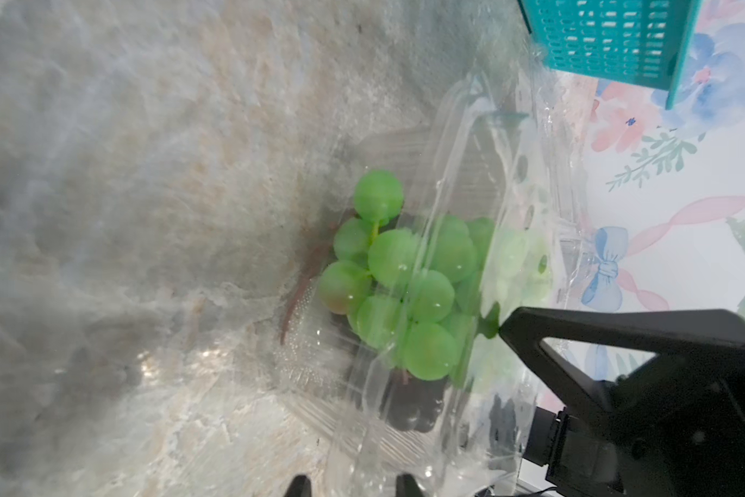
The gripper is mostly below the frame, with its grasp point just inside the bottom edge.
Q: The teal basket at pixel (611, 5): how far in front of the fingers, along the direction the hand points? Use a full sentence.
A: To be level with the teal basket, the gripper must still advance 21.8 cm.
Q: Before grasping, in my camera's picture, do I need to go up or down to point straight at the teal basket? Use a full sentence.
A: In image space, the end effector points at the teal basket after moving up.
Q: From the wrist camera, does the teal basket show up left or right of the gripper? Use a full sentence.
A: To grasp the teal basket, the jaws have to slide right.
